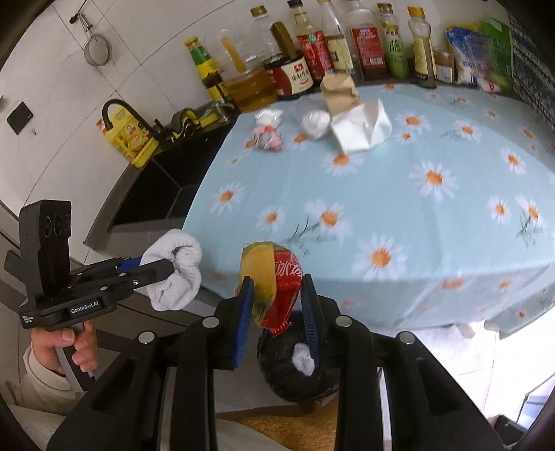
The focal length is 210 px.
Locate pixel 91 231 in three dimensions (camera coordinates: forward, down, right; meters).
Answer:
(0.516, 0.006, -0.613)

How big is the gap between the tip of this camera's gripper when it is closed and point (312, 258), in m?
0.102

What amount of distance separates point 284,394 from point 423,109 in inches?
27.11

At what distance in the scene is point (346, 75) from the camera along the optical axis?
0.267 metres

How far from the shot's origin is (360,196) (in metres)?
0.238

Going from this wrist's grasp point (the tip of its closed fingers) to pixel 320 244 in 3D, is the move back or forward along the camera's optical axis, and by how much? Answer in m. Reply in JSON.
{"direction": "forward", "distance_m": 0.100}

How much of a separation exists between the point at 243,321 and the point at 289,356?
58.1cm

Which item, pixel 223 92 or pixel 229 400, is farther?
pixel 229 400

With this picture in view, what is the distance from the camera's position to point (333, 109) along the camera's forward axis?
0.309 m

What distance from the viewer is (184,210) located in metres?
0.706

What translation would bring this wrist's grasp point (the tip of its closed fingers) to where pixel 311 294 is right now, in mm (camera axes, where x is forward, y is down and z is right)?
(-29, -5, 17)

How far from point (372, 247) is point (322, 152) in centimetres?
17.3

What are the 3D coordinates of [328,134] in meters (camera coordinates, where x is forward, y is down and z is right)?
(0.321, -0.158, 0.089)

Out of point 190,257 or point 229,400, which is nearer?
point 190,257

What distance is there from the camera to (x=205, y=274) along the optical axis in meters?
0.307

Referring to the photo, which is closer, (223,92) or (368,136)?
(368,136)

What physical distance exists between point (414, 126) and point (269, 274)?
32.9cm

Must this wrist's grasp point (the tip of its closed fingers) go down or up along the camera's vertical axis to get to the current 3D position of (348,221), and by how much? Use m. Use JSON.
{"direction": "up", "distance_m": 0.046}

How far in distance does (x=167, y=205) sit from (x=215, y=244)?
565 millimetres

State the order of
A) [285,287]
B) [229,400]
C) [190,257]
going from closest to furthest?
[285,287]
[190,257]
[229,400]

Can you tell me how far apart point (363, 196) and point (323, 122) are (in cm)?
13.6

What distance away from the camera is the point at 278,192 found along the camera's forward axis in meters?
0.293

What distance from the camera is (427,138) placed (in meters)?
0.238

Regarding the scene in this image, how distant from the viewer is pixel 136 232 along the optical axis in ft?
1.363

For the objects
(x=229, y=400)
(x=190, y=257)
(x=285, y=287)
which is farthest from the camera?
(x=229, y=400)

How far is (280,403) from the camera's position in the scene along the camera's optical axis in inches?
30.70

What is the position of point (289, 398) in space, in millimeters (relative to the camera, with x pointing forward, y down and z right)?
(397, 408, 34)
